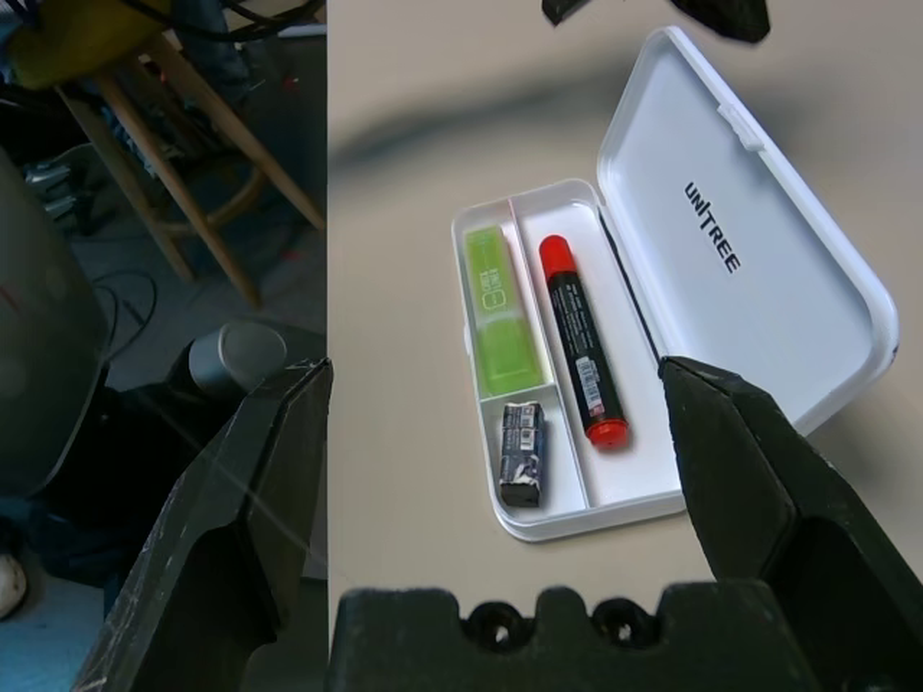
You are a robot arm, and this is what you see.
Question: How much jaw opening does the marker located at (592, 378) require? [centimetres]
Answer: Approximately 1.6 centimetres.

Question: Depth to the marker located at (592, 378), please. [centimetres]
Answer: 24.8 centimetres.

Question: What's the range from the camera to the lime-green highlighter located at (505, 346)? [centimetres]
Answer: 27.6 centimetres or so.

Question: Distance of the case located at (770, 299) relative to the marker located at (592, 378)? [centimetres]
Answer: Around 7.7 centimetres, point to point.

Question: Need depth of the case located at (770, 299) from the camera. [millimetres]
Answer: About 200 millimetres from the camera.

